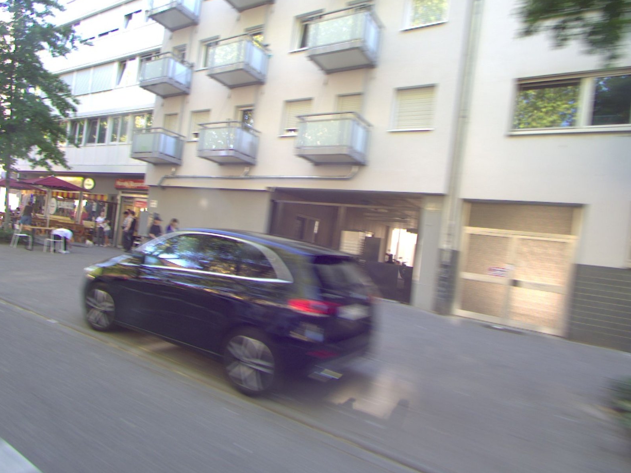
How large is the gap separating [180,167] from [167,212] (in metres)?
1.96

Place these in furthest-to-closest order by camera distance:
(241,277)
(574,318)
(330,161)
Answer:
1. (330,161)
2. (574,318)
3. (241,277)

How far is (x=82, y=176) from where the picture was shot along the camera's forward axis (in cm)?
2169

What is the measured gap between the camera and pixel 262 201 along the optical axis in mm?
13647

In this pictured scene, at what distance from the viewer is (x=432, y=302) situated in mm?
10392

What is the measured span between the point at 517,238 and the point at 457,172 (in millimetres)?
2135

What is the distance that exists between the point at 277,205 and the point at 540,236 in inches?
316

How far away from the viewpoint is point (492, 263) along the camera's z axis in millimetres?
10153

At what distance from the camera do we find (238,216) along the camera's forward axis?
1421cm

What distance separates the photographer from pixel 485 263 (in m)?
10.2

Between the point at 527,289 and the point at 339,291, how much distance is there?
299 inches

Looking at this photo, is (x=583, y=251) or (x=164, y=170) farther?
(x=164, y=170)

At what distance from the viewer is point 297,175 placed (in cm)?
1272

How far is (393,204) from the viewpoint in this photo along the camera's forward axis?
44.8ft

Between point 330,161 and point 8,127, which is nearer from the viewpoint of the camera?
point 330,161

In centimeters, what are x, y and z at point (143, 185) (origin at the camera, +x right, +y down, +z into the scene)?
(-805, -231, 1820)

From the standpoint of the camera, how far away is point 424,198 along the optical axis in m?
10.9

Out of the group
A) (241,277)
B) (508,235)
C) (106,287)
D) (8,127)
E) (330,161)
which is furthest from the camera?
(8,127)

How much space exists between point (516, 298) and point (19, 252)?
14794 millimetres

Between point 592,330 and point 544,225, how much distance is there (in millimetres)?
2439

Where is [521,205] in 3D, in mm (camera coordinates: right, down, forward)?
(5068, -717, 9946)

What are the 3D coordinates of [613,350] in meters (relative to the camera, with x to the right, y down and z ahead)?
(6.13, 2.27, 8.30)
